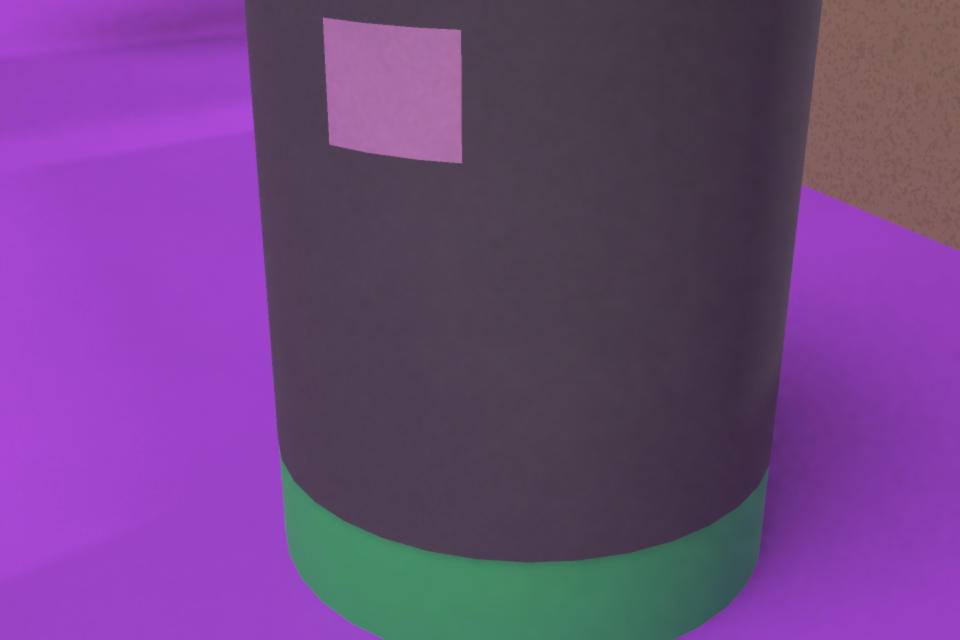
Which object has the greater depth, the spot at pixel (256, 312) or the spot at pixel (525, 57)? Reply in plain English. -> In terms of distance to the camera, between the spot at pixel (256, 312) and the spot at pixel (525, 57) the larger belongs to the spot at pixel (256, 312).
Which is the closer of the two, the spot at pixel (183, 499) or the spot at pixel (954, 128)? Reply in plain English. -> From the camera's viewpoint, the closer of the spot at pixel (183, 499) and the spot at pixel (954, 128) is the spot at pixel (183, 499).
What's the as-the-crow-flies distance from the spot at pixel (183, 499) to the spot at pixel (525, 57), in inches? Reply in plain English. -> The Euclidean distance from the spot at pixel (183, 499) to the spot at pixel (525, 57) measures 3.7 inches.
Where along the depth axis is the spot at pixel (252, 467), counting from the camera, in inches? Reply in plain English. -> Seen from the camera, the spot at pixel (252, 467) lies at a depth of 7.2 inches.
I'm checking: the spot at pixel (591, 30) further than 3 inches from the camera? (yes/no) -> Yes
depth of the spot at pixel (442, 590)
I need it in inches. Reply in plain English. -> By my estimate, the spot at pixel (442, 590) is 5.5 inches from the camera.
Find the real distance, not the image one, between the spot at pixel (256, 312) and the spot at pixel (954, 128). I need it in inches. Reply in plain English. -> The spot at pixel (256, 312) and the spot at pixel (954, 128) sit about 6.3 inches from each other.
